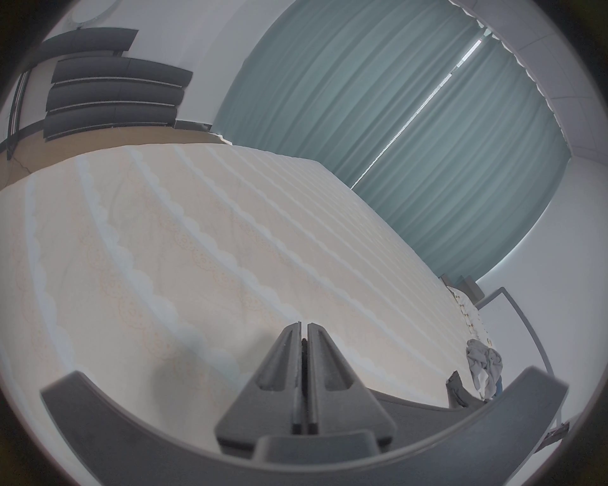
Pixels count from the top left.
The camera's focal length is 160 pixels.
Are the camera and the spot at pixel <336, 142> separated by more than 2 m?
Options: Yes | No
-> No
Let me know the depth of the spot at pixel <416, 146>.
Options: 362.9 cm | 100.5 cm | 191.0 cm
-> 100.5 cm
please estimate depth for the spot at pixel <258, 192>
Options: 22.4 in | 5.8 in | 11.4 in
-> 11.4 in
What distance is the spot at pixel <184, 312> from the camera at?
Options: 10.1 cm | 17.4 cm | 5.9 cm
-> 10.1 cm
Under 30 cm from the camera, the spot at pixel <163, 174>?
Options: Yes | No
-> Yes
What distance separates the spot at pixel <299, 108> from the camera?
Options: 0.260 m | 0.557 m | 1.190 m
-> 1.190 m
